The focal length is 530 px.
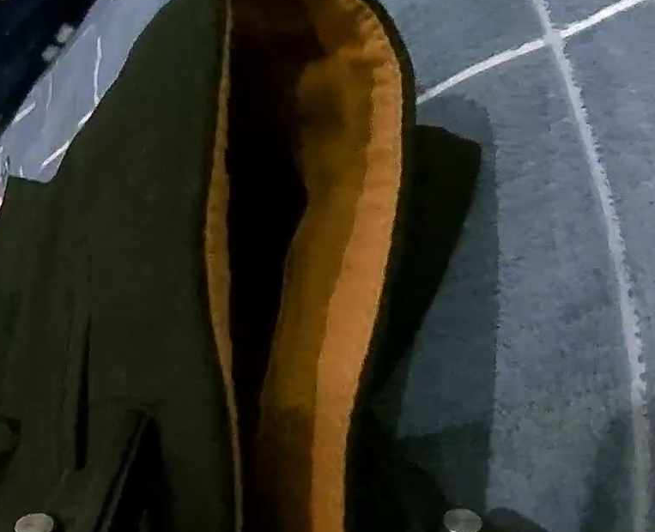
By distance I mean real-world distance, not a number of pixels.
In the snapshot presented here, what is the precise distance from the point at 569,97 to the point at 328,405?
8.6 cm

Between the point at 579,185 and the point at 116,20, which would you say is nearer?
the point at 579,185

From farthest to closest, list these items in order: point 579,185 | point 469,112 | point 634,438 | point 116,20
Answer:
1. point 116,20
2. point 469,112
3. point 579,185
4. point 634,438

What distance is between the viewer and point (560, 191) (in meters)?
0.105

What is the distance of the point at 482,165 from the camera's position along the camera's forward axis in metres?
0.119

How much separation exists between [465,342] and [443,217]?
0.030m

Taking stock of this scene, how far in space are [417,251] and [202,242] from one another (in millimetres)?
53

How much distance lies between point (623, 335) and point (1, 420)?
0.798 ft

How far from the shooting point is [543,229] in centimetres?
10.5

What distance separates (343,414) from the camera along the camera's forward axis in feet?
0.323

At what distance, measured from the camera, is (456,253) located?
118mm

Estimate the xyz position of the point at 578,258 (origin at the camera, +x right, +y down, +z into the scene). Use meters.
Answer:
(0.051, -0.002, 0.099)

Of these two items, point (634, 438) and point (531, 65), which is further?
point (531, 65)

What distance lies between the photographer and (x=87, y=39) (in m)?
0.365

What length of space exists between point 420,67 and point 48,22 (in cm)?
40.9

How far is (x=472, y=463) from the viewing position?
10.2 centimetres

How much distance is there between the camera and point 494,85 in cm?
12.2

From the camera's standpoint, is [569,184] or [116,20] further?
[116,20]

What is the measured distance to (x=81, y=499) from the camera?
78mm

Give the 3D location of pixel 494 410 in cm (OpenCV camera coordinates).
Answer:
(3.5, 2.9, 10.2)

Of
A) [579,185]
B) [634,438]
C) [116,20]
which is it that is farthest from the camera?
[116,20]

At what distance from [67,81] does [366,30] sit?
1.171 ft

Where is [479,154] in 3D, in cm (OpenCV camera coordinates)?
(3.6, -2.6, 12.0)
